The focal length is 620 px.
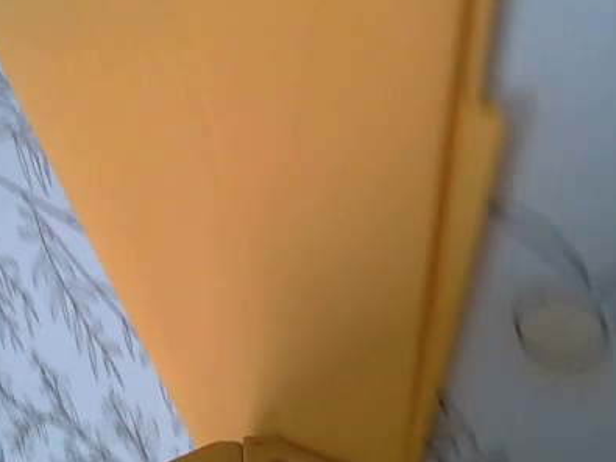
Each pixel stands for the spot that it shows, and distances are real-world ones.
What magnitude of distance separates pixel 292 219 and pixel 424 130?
22mm

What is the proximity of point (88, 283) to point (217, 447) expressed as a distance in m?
0.04

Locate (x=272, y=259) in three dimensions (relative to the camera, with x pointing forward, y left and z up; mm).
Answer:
(85, 5, -4)

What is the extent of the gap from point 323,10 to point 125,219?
0.161 feet

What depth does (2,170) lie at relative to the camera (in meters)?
0.12

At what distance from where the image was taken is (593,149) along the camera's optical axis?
0.06 m

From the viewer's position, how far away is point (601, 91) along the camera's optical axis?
0.192 feet

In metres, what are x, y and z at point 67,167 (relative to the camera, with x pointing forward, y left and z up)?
(0.108, 0.044, 0.012)

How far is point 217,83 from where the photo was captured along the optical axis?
0.09m

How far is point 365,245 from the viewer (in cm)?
7.7

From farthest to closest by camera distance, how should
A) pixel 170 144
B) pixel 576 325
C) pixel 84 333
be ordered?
1. pixel 84 333
2. pixel 170 144
3. pixel 576 325

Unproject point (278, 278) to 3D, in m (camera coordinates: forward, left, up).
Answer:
(0.085, 0.004, -0.007)

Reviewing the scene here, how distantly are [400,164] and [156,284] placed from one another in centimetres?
4.8

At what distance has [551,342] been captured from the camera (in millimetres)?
65

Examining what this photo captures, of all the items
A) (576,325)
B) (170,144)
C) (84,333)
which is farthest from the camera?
(84,333)

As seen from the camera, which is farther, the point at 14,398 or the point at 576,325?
the point at 14,398

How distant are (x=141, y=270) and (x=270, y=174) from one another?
0.03 m

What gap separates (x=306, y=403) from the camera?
86 millimetres

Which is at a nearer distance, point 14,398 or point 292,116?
point 292,116

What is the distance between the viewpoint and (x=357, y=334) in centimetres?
7.9

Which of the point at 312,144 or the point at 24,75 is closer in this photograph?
the point at 312,144

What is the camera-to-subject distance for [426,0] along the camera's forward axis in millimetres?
67

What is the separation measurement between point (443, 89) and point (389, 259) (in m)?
0.02
